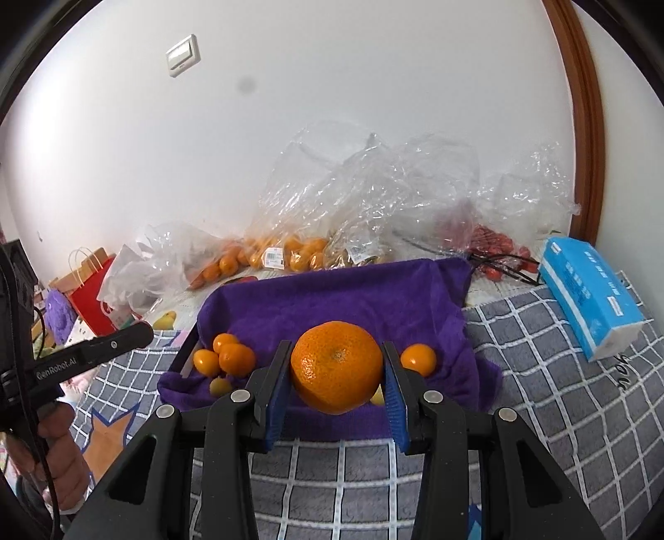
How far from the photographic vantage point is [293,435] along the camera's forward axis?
20.1 cm

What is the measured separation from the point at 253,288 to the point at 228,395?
314 mm

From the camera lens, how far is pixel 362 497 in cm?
14.5

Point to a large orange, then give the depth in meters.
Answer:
(335, 366), 0.095 meters

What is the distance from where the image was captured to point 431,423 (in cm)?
6.8

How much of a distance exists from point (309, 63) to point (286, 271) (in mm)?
380

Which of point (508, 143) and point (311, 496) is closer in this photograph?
point (311, 496)

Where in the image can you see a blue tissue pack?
[588,298]

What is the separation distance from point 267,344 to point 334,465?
17.2cm

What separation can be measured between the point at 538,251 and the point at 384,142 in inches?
12.65

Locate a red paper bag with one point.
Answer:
(89, 291)

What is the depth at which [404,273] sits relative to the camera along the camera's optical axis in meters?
0.330

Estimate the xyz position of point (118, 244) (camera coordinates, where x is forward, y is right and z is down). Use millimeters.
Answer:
(630, -748, -131)

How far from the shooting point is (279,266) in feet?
1.438

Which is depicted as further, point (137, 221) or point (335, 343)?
point (137, 221)

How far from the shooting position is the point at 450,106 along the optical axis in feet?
1.090

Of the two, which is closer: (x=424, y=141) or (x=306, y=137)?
(x=424, y=141)

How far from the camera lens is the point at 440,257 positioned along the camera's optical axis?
346 millimetres

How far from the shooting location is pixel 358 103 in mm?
359

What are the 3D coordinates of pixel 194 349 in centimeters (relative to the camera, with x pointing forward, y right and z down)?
(30.3, -19.5, 9.1)
